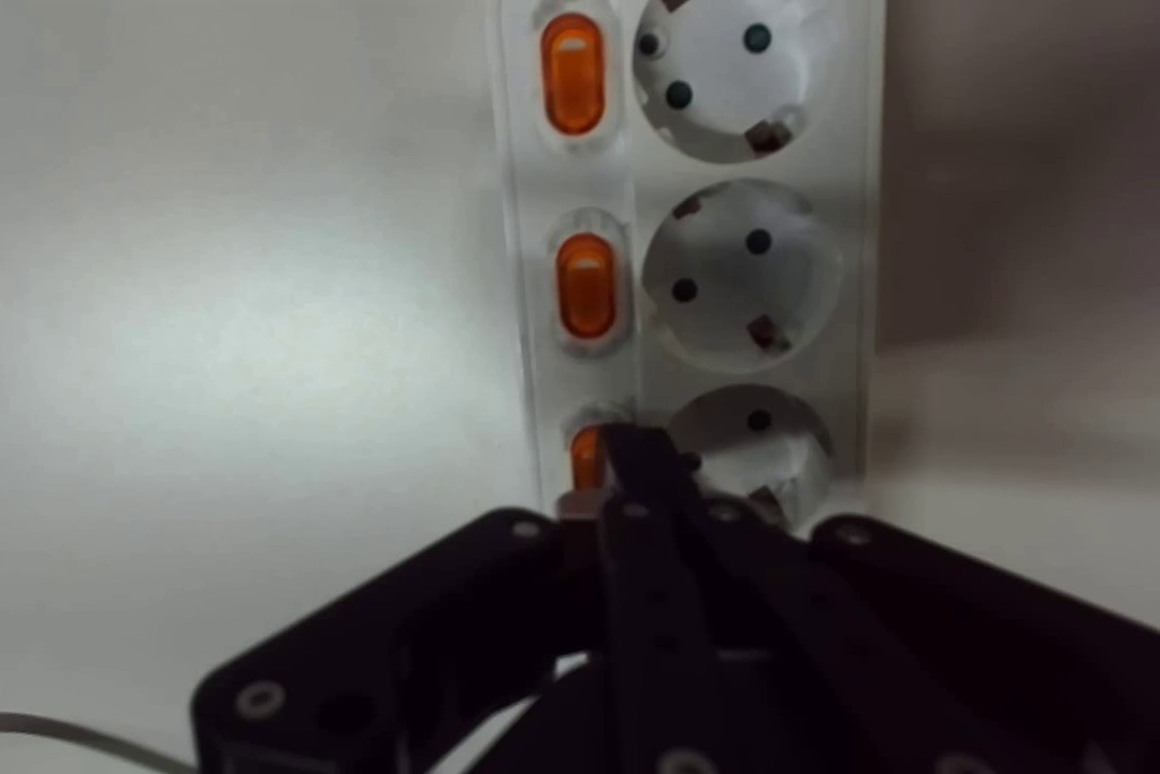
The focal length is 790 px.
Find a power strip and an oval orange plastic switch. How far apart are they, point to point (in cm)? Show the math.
Power strip: pixel (689, 109), depth: about 16.6 cm
Oval orange plastic switch: pixel (574, 44), depth: about 15.3 cm
Gap in the image plane: about 2.7 cm
Depth gap = 16.6 - 15.3 = 1.3 cm
Total distance = sqrt(gap in the image plane^2 + depth gap^2) = sqrt(2.7^2 + 1.3^2) = 3.0 cm
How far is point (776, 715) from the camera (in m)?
0.087
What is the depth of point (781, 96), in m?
0.162
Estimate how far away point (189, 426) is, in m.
0.230
